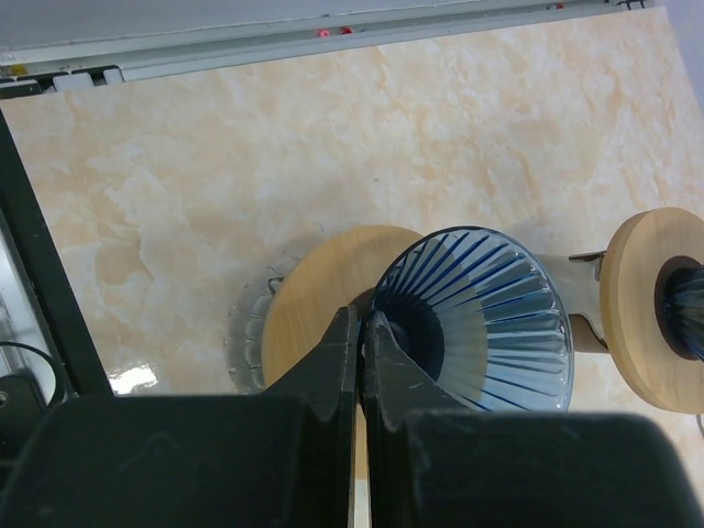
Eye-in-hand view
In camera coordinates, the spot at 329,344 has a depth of 10.7 cm.
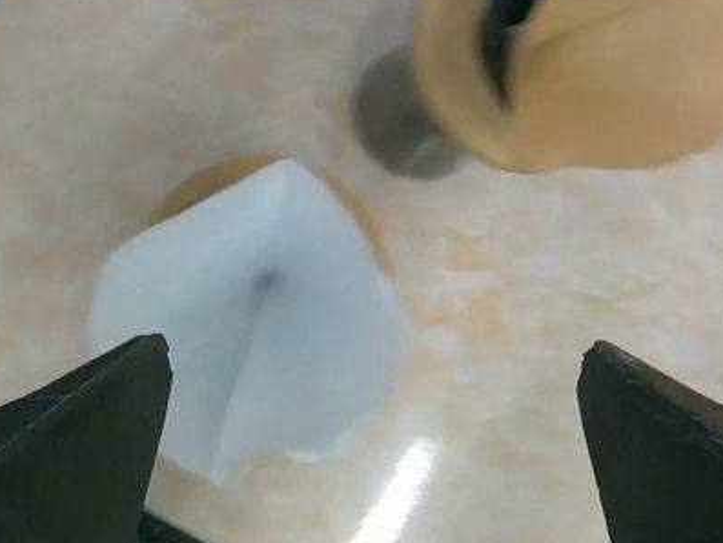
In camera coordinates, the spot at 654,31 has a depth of 29.2 cm.
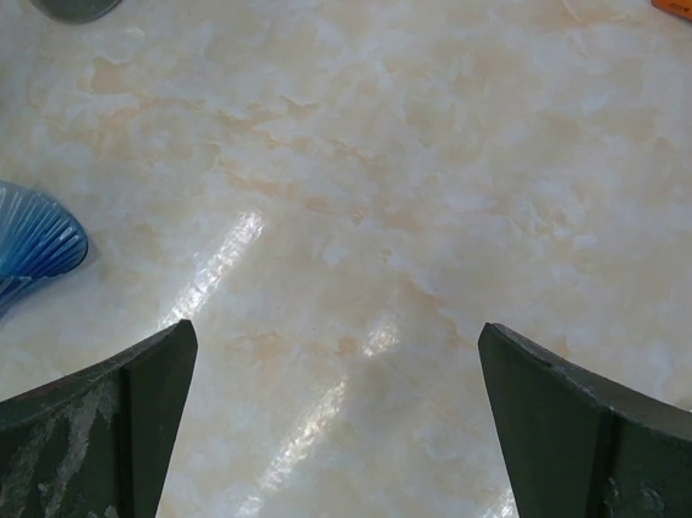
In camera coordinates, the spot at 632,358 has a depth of 24.8 cm.
